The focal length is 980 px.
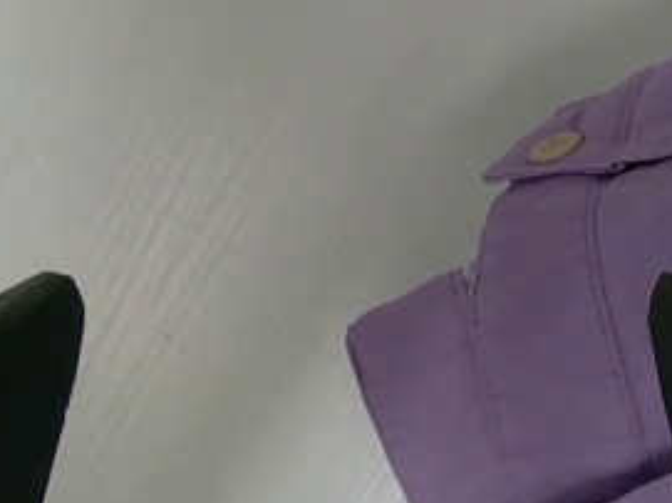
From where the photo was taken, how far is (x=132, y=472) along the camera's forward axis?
37.8cm

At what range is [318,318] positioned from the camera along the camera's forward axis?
373 mm

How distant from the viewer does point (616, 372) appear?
231 millimetres

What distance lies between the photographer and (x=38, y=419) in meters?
0.14

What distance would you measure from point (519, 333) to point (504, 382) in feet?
0.04

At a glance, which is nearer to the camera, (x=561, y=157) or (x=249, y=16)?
(x=561, y=157)

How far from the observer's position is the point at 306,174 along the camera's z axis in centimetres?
37.0

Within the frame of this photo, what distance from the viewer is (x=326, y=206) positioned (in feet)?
1.21

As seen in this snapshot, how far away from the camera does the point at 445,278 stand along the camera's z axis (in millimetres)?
266

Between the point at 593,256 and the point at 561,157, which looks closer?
the point at 593,256

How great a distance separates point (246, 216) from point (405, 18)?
97 mm

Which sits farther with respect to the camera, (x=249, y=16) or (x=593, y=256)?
(x=249, y=16)

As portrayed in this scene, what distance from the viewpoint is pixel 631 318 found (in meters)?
0.23

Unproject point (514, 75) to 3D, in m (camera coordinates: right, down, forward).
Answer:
(0.069, -0.067, 0.365)

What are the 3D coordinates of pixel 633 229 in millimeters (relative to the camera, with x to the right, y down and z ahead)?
(71, -5, 228)

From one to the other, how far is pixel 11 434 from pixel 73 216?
0.26m

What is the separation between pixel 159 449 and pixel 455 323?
166 mm

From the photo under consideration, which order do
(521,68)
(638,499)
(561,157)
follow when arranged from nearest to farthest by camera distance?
(638,499), (561,157), (521,68)

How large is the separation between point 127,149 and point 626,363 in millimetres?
214

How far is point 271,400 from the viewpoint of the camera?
375 millimetres

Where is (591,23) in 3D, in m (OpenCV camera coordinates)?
(0.098, -0.088, 0.363)

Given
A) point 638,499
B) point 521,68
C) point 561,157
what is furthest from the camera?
point 521,68

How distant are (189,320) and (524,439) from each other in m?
0.17
